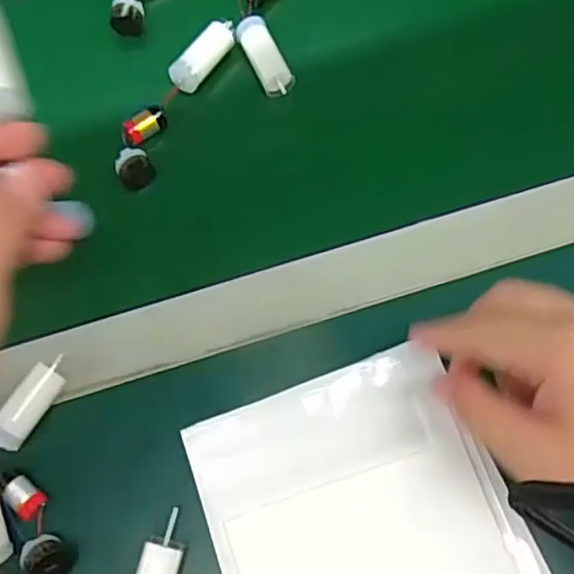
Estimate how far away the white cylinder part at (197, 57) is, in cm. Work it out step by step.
Opposite edges: (231, 22), (173, 84)
Real size ~ 5.7 cm
Size in pixels = sqrt((231 - 173)**2 + (84 - 22)**2) = 85 px
Focal length ~ 660 px
Distance = focal length * real size / size in pixels = 660 * 5.7 / 85 = 44.3 cm
